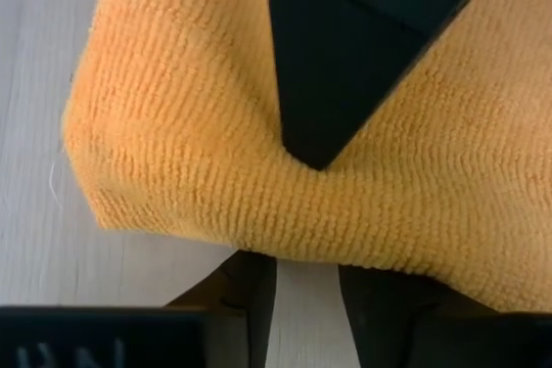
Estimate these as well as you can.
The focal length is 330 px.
Relative to my fingers, the orange cloth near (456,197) is on my right.
In the gripper's own frame, the orange cloth's up/down displacement from the approach line is 0.026m up.
